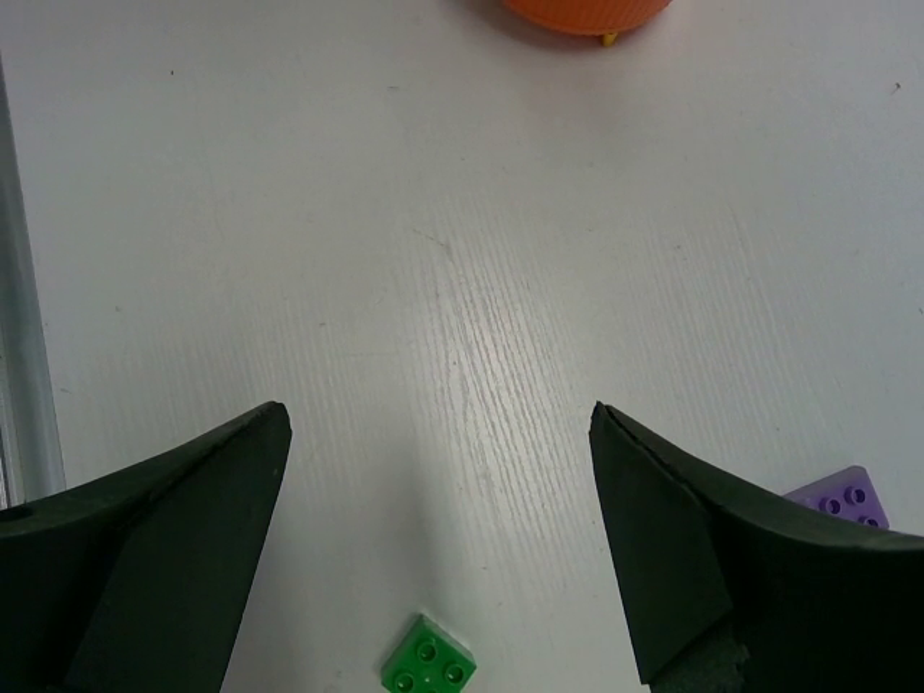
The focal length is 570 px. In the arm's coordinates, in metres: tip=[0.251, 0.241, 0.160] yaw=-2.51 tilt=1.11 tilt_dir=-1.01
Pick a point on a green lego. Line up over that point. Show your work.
Green lego: pixel (428, 663)
Spot straight below the gripper: (409, 449)
Error right in the image ≈ 0.010 m
Error up in the image ≈ -0.096 m
Image right, in the arm's axes = (cos(yaw), sin(yaw)) = (cos(-2.51), sin(-2.51)) = (-0.807, -0.590)
Image up, in the arm's axes = (-sin(yaw), cos(yaw)) = (0.590, -0.807)
Move = error right · image right + error up · image up = 0.010 · (-0.807, -0.590) + (-0.096) · (0.590, -0.807) = (-0.065, 0.072) m
Goal = tip + move = (0.251, 0.241) + (-0.065, 0.072) = (0.186, 0.313) m
Distance to move = √((-0.065)² + 0.072²) = 0.097 m
Lined up to begin with (within 0.02 m)? 0.097 ≥ 0.02, so no
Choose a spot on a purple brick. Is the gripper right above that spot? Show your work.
Purple brick: pixel (845, 494)
Spot straight below the gripper: (409, 449)
Error right in the image ≈ 0.227 m
Error up in the image ≈ -0.023 m
Image right, in the arm's axes = (cos(yaw), sin(yaw)) = (cos(-2.51), sin(-2.51)) = (-0.807, -0.590)
Image up, in the arm's axes = (-sin(yaw), cos(yaw)) = (0.590, -0.807)
Move = error right · image right + error up · image up = 0.227 · (-0.807, -0.590) + (-0.023) · (0.590, -0.807) = (-0.197, -0.115) m
Goal = tip + move = (0.251, 0.241) + (-0.197, -0.115) = (0.054, 0.126) m
Distance to move = √((-0.197)² + (-0.115)²) = 0.228 m
Lined up (within 0.02 m)? 0.228 ≥ 0.02, so no
